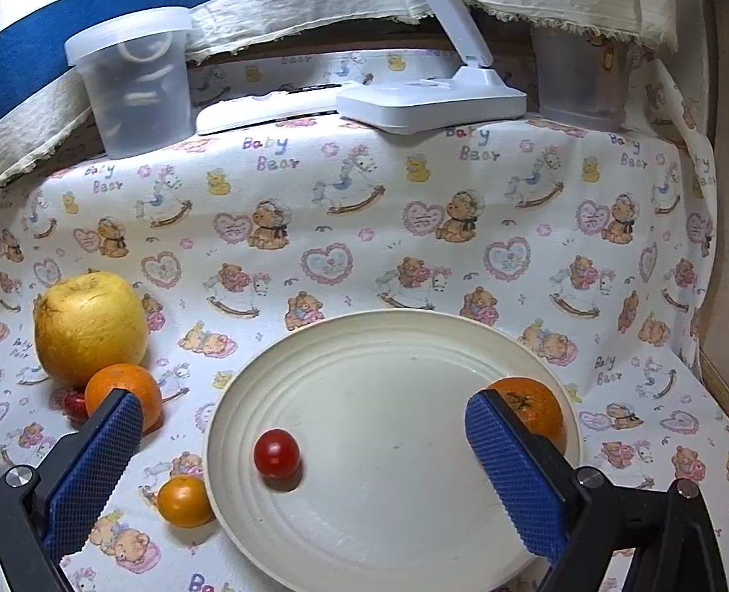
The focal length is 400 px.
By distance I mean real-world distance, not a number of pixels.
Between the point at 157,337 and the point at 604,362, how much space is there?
361mm

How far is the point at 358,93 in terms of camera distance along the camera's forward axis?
245mm

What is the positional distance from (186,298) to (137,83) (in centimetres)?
17.4

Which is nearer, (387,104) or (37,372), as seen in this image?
(387,104)

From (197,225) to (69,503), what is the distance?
23.6 cm

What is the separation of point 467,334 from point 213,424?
168 millimetres

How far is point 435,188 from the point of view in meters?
0.254

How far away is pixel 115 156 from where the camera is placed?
24.9 cm

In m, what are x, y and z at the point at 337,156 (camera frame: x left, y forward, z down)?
(0.016, 0.242, -0.088)

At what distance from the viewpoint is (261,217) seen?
0.859 feet

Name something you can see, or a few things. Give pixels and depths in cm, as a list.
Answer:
- tangerine (533,407): 17.7 cm
- plate (370,567): 14.6 cm
- red fruit (74,404): 20.3 cm

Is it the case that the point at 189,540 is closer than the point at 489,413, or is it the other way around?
the point at 489,413

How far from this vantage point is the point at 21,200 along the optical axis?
24.1 cm

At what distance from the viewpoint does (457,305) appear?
0.296 metres

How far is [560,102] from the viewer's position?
0.256 m

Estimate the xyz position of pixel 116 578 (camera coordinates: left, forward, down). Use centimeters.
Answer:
(11.3, 13.0, 14.2)

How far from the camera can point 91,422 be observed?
0.079 m

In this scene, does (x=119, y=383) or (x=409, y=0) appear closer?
(x=119, y=383)
